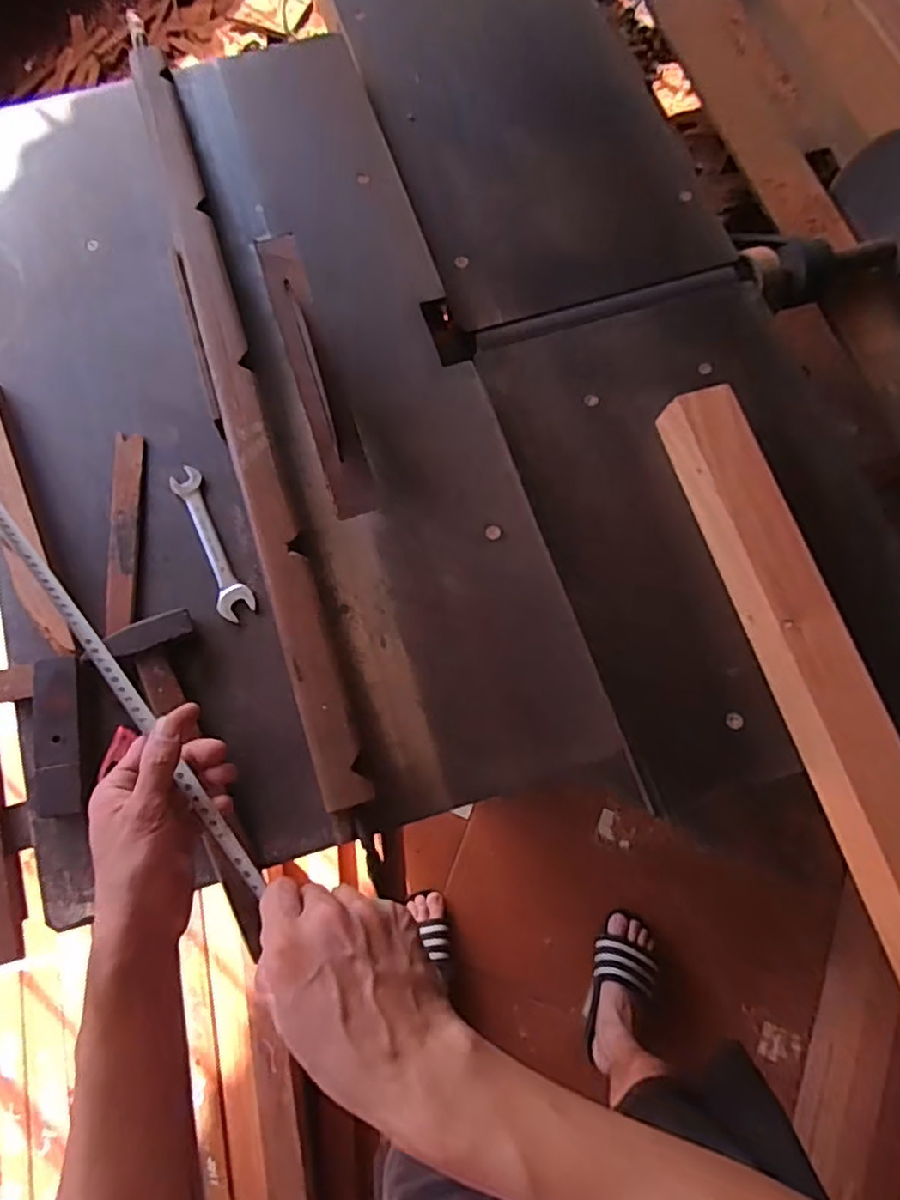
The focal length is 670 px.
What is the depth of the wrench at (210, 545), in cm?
62.5
